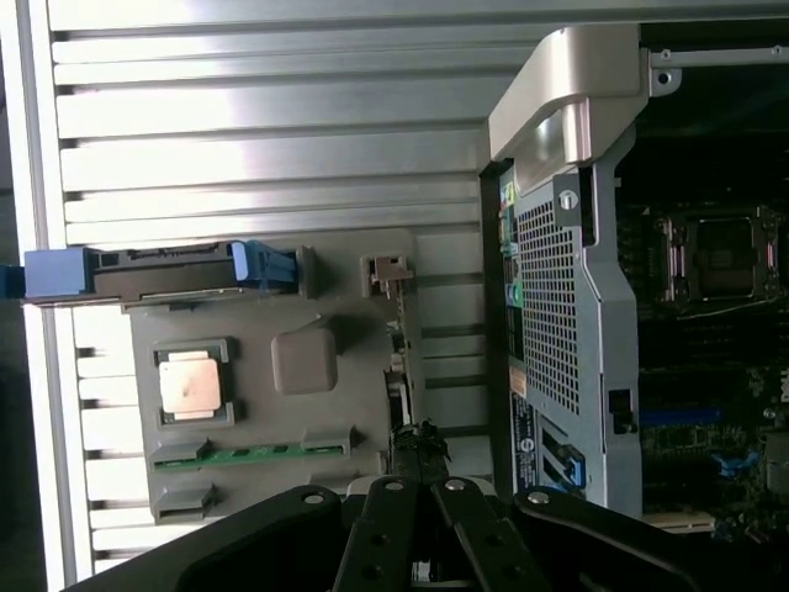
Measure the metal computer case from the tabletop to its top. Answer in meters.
About 0.168 metres
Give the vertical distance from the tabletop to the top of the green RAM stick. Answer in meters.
About 0.037 metres
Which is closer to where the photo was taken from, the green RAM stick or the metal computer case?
The metal computer case
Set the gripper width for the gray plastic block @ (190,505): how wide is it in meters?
About 0.023 metres
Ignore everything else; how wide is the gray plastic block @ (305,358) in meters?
About 0.030 metres
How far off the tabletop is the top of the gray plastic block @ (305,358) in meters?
About 0.145 metres
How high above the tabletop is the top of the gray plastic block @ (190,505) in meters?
About 0.033 metres
